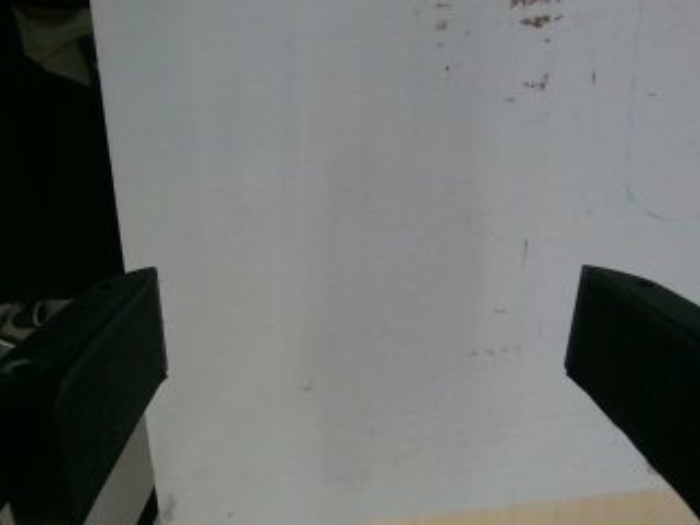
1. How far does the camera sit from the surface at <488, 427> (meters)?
0.318 m.
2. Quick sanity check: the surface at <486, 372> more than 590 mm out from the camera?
Nope.
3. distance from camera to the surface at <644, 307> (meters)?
0.082 m.
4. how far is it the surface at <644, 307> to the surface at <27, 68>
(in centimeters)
46.0 cm.
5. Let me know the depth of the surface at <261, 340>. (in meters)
0.282 m.
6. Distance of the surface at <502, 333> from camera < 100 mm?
Nope.
